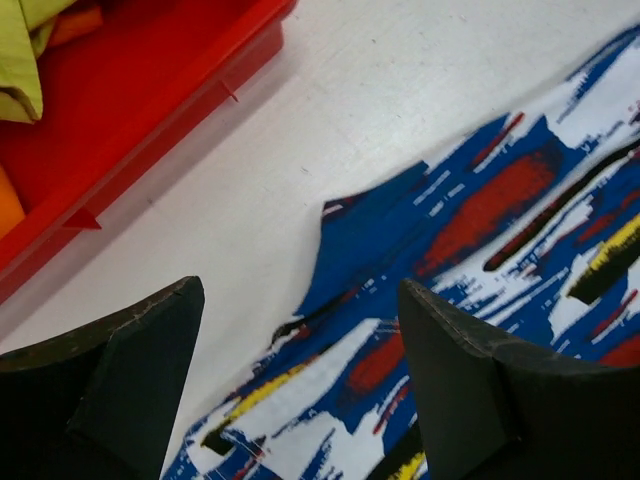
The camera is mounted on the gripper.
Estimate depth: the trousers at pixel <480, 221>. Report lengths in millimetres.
269
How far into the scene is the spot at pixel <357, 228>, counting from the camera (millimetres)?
266
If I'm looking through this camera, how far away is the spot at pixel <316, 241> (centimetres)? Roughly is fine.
30
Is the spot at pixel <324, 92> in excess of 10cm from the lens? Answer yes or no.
Yes.
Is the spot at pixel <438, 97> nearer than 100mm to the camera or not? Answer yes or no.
No.
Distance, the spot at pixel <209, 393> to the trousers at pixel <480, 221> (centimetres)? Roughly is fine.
24
